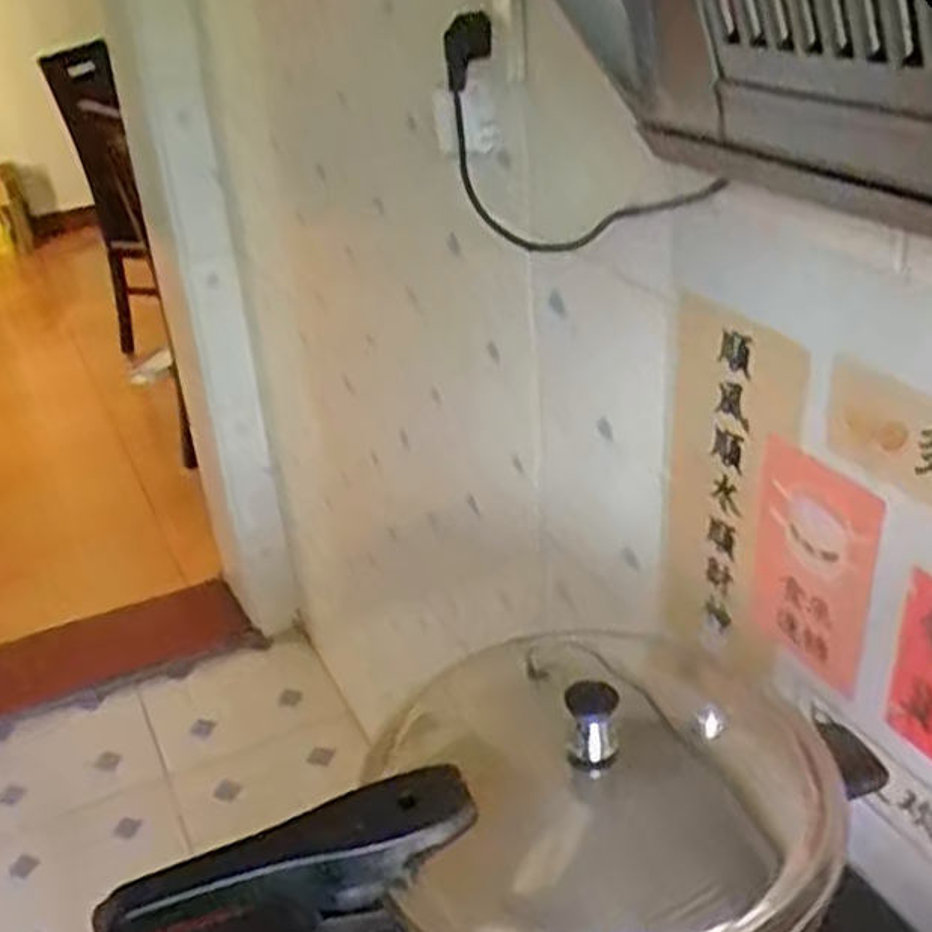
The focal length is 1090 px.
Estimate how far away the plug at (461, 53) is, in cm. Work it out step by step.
Edge pixels: (461, 12), (461, 92)
Real span: about 6.4 cm
Span in the image = 92 - 12 = 80 px
Distance = focal length * real span / span in the image = 1090 * 6.4 / 80 = 87.2 cm
